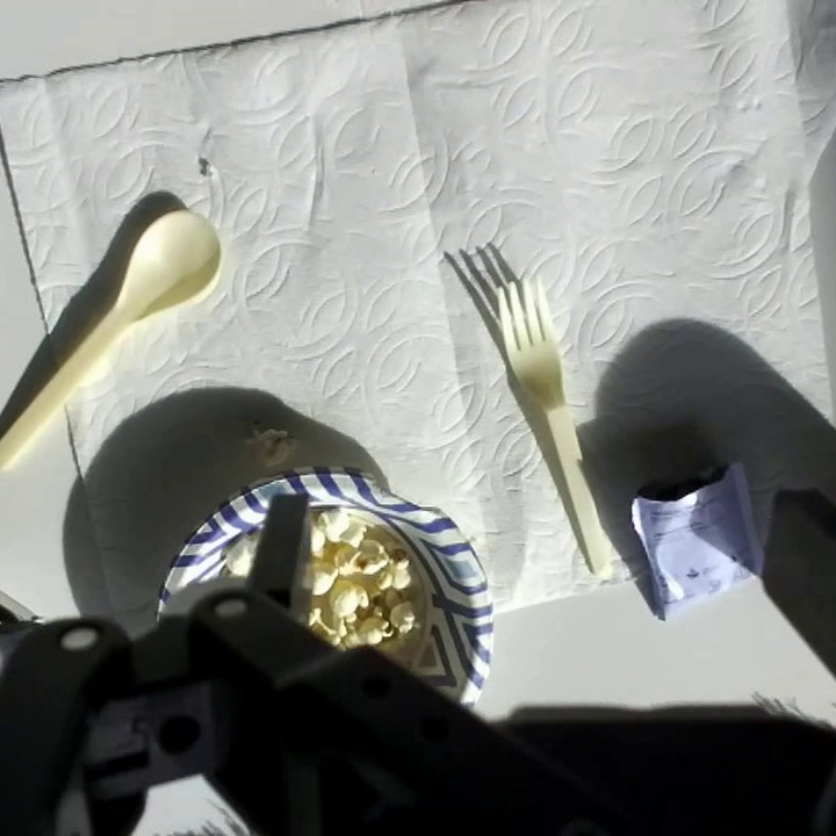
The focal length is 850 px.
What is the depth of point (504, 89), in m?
0.382
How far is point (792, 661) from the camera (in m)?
0.432
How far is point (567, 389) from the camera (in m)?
0.404
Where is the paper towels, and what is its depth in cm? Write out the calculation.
Pixel: (656, 186)
Opposite edges: (111, 372), (811, 244)
Span in the image = sqrt((811 - 111)^2 + (372 - 244)^2) = 712 px
Physical span ≈ 33.3 cm
Distance from the camera = focal length * physical span / span in the image = 850 * 33.3 / 712 = 39.8 cm
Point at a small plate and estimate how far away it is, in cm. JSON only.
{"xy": [454, 569], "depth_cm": 37.5}
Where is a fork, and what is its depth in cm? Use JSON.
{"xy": [557, 422], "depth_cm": 39.9}
